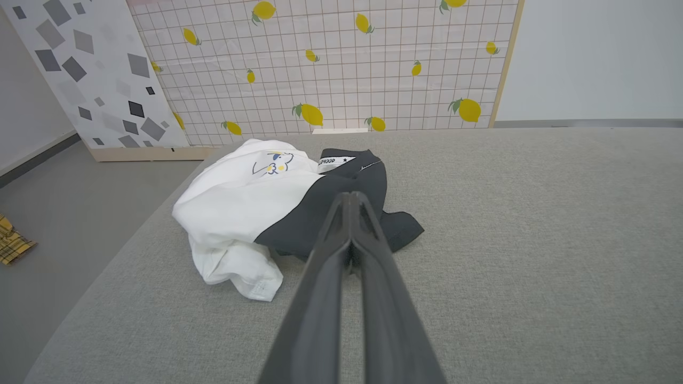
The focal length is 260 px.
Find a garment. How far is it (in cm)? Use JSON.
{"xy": [252, 206], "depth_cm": 25.0}
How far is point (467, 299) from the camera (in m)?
0.22
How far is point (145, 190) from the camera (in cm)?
102.2
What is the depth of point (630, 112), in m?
1.08
